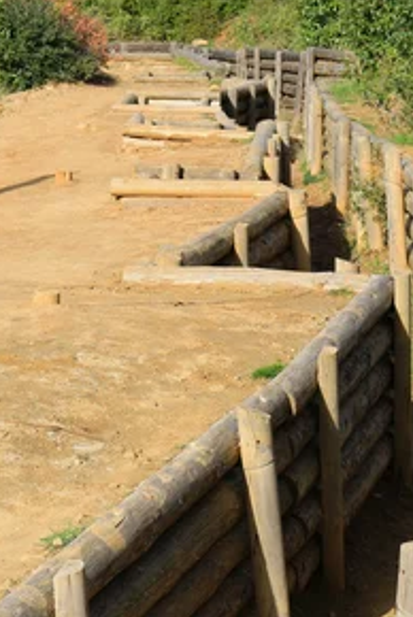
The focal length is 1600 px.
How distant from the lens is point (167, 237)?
14723mm

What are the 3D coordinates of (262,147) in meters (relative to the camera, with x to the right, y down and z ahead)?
(0.64, -1.82, 18.40)

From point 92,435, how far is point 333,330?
187 centimetres

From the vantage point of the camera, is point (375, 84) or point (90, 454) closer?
point (90, 454)

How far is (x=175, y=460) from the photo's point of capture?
7692mm

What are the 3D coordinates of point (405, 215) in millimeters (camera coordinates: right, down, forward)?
(2040, -949, 16459)

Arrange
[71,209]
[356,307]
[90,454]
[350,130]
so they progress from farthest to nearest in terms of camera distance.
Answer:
[350,130], [71,209], [356,307], [90,454]

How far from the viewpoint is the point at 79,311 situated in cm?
1175

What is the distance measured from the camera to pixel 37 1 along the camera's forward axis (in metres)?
30.7

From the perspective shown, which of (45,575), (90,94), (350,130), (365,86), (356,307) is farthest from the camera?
(90,94)

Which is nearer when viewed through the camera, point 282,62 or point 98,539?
point 98,539

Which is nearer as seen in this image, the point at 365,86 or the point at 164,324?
the point at 164,324

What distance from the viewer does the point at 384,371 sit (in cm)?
1149

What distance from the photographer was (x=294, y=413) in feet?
29.7

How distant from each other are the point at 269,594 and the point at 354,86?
19.0m

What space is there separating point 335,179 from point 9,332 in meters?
10.6

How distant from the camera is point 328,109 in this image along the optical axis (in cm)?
2335

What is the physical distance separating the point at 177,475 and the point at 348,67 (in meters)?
22.2

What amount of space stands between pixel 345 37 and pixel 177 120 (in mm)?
5566

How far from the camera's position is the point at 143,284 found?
12548 mm

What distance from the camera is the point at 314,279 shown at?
12.3 metres

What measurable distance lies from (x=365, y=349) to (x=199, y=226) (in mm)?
4449

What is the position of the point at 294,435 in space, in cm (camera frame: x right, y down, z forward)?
(51, 72, 915)
